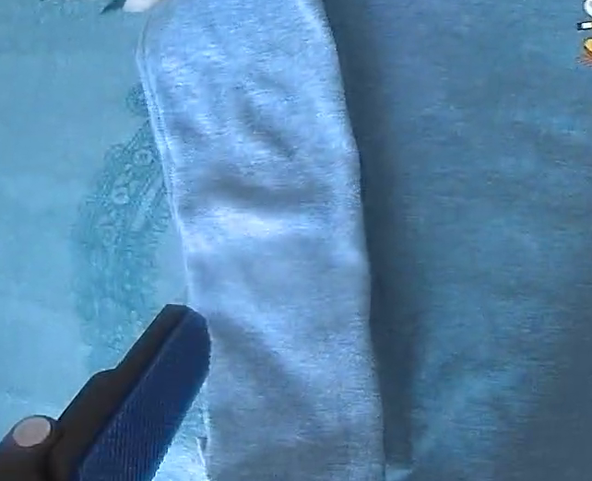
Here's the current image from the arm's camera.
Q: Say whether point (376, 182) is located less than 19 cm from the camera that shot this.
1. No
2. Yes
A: 1.
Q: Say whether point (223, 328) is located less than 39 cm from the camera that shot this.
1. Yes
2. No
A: 1.
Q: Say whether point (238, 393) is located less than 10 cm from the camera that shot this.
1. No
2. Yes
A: 1.
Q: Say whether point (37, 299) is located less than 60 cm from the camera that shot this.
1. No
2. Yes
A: 2.
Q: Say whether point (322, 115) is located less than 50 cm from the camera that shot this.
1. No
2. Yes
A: 2.
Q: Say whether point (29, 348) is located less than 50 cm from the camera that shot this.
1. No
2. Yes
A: 2.
